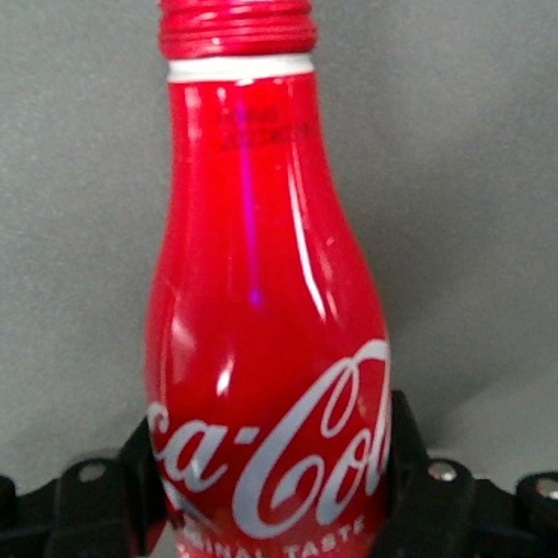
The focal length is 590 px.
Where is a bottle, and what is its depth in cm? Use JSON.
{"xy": [267, 361], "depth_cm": 9.8}
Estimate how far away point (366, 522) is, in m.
0.115
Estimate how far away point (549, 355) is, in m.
0.151
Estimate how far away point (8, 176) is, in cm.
12.9
